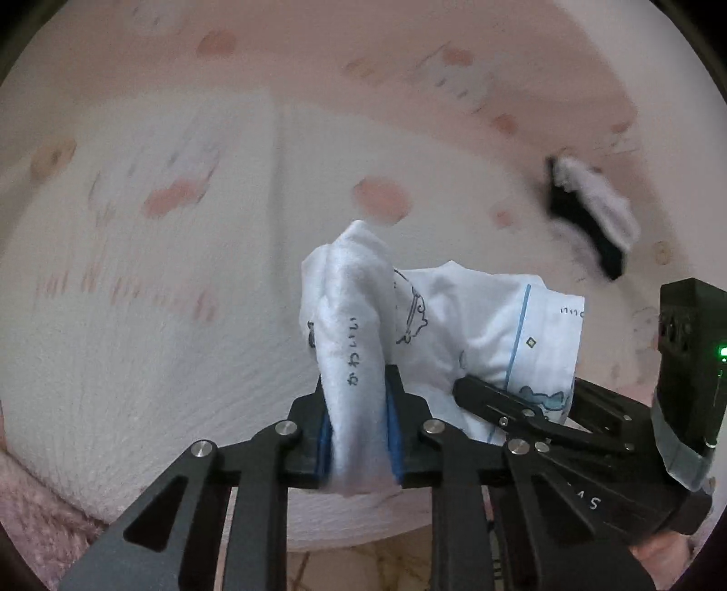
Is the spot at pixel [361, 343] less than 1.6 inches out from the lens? no
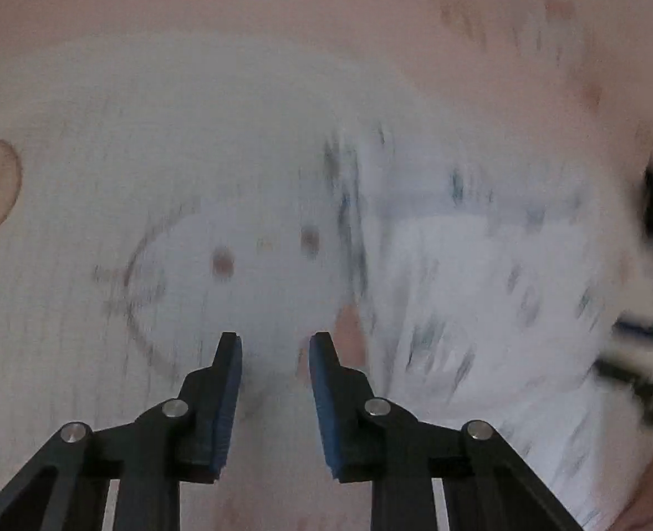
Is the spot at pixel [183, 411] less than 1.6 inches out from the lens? no
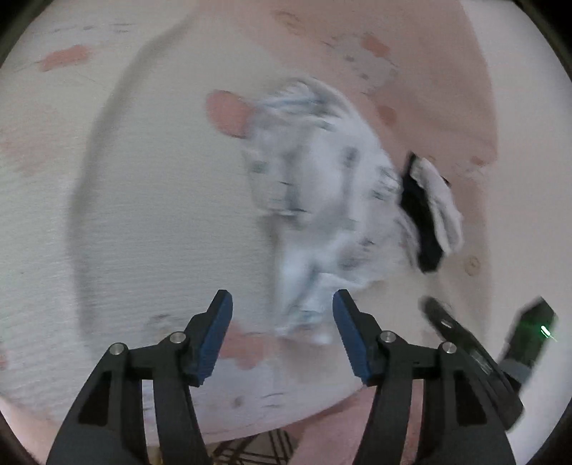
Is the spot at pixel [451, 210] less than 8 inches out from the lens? no
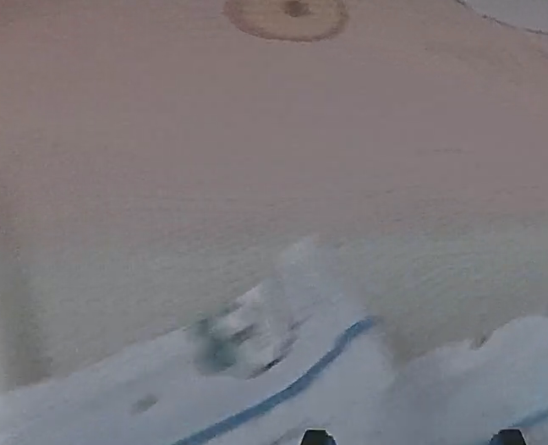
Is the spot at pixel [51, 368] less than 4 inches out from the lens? no
